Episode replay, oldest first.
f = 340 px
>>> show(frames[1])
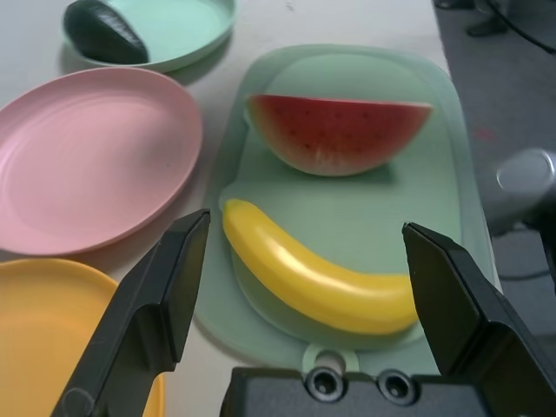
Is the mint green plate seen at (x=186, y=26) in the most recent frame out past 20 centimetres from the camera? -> yes
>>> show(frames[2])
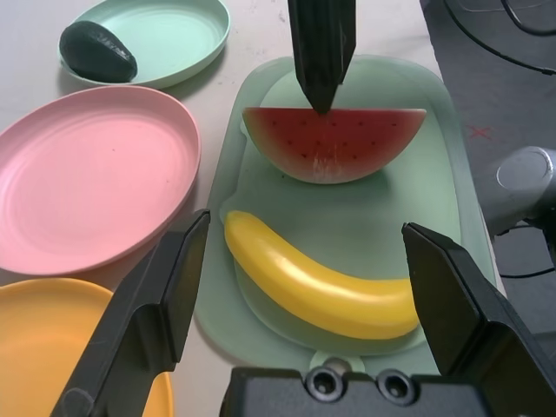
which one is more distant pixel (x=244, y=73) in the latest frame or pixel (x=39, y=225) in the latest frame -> pixel (x=244, y=73) in the latest frame
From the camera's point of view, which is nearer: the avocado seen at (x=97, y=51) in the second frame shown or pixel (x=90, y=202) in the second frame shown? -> pixel (x=90, y=202) in the second frame shown
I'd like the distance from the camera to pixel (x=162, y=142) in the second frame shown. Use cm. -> about 32.6 centimetres
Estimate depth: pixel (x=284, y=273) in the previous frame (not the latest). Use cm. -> about 21.3 centimetres
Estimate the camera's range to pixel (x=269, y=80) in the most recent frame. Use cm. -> about 37.5 centimetres
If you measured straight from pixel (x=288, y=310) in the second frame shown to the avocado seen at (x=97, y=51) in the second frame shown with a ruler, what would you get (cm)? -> about 33.8 centimetres
